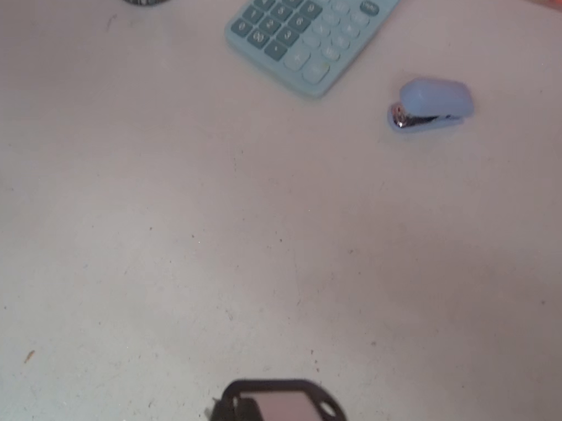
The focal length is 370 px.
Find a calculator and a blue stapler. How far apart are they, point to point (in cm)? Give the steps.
Calculator: pixel (311, 17), depth ≈ 35.1 cm
Blue stapler: pixel (433, 104), depth ≈ 30.5 cm
Difference across the image ≈ 12.7 cm
Depth difference = 35.1 - 30.5 = 4.6 cm
Total distance = sqrt(difference across the image^2 + depth difference^2) = sqrt(12.7^2 + 4.6^2) = 13.5 cm
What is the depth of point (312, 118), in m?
0.336
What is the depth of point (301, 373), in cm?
26.0
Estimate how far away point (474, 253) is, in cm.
28.1
